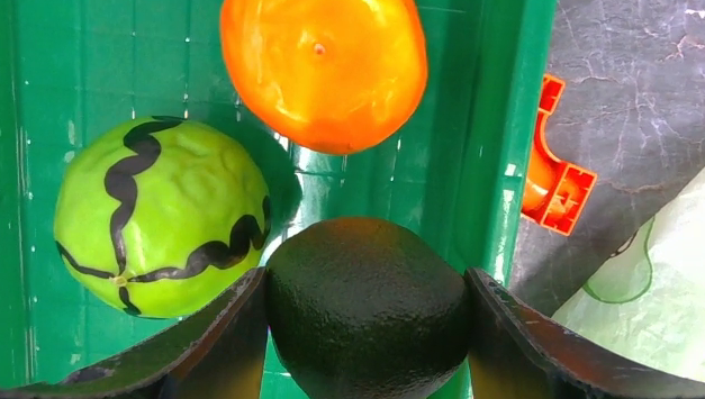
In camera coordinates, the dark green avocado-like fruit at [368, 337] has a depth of 4.6 inches.
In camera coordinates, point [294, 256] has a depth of 5.2 inches.
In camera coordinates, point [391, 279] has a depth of 4.8 inches.
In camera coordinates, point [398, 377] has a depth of 4.6 inches.
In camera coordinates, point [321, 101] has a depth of 7.2 inches.
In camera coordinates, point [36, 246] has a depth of 10.0 inches.
